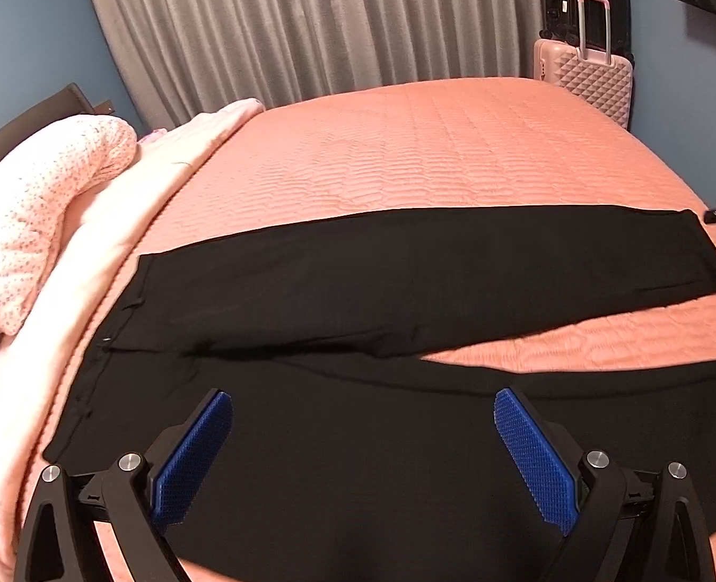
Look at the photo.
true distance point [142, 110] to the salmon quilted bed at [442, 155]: 2.03 m
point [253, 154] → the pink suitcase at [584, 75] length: 1.31 m
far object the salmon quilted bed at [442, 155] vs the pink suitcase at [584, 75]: the pink suitcase
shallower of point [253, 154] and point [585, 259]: point [585, 259]
